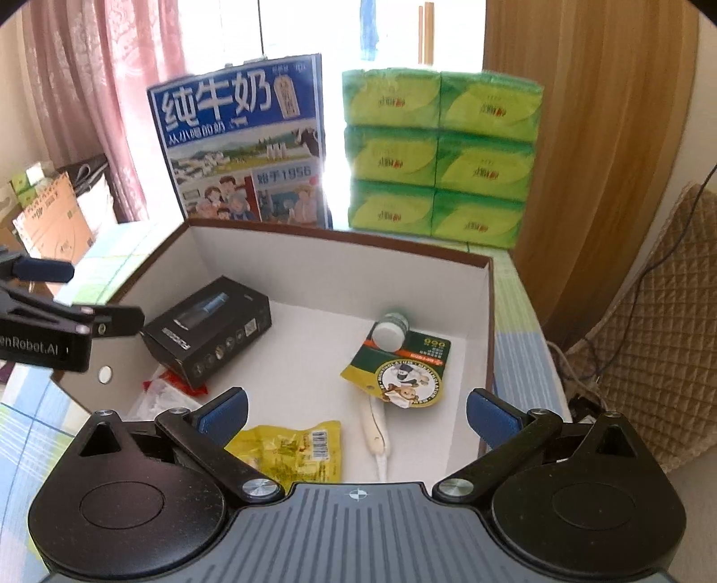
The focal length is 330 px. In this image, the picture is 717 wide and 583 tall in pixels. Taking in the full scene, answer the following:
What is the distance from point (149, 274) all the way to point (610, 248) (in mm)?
896

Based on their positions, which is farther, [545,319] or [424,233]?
[545,319]

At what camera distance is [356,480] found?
0.268 metres

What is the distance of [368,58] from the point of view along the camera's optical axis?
1421 millimetres

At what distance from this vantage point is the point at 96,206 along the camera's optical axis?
43.26 inches

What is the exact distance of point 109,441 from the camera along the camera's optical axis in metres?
0.068

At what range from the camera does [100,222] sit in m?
1.159

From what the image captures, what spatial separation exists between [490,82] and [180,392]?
0.499 metres

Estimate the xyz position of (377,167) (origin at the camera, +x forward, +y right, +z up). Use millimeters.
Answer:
(449, 29, 202)

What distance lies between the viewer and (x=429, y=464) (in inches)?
10.85

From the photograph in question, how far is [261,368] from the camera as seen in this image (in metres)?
0.354

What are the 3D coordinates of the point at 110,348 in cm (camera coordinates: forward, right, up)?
(27.2, -25.2, -3.9)

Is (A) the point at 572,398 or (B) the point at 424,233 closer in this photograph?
(B) the point at 424,233

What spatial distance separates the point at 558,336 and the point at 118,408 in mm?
1010

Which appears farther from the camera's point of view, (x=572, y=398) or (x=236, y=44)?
(x=236, y=44)

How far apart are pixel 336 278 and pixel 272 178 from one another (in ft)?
0.646

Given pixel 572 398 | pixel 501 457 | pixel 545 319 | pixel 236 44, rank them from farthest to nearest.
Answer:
pixel 236 44 > pixel 545 319 > pixel 572 398 > pixel 501 457

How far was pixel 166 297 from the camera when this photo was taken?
348 mm

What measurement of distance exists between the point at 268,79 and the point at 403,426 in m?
0.428

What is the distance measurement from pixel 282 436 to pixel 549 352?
1.024 feet

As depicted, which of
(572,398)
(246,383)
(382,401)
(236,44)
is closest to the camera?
(382,401)

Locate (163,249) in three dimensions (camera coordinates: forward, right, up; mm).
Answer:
(335, -222, 70)

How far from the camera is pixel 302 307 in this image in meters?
0.413
